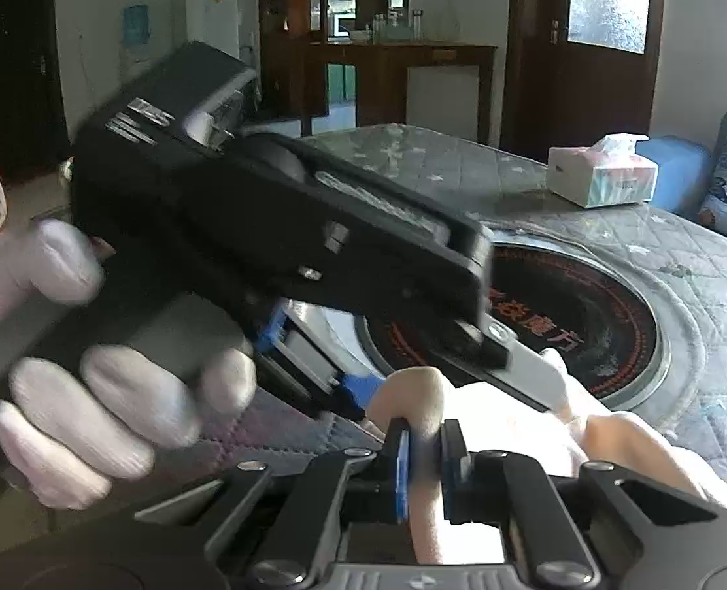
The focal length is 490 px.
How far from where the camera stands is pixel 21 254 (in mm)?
129

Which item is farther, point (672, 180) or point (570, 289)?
point (672, 180)

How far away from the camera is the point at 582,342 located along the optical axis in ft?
1.063

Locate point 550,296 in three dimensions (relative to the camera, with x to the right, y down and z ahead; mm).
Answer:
(154, 0, 379)

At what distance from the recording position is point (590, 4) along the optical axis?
2.166 metres

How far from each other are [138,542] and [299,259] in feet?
0.305

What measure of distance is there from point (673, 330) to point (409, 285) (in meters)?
0.298

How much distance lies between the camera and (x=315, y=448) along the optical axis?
251mm

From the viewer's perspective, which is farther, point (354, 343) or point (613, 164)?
point (613, 164)

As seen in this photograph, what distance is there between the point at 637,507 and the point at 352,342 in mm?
280

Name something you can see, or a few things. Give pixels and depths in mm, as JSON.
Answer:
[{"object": "cooker disc", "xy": [553, 311], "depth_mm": 359}, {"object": "tissue box", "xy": [603, 178], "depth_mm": 514}]

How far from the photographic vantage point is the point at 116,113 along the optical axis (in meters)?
0.139

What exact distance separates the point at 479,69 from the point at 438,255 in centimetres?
282.2

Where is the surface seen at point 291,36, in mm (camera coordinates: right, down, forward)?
(-748, -2450, 4124)

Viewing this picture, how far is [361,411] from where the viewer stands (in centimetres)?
20.0

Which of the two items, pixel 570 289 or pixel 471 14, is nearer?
pixel 570 289

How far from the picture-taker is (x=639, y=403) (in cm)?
26.4

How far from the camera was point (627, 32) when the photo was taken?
6.684ft
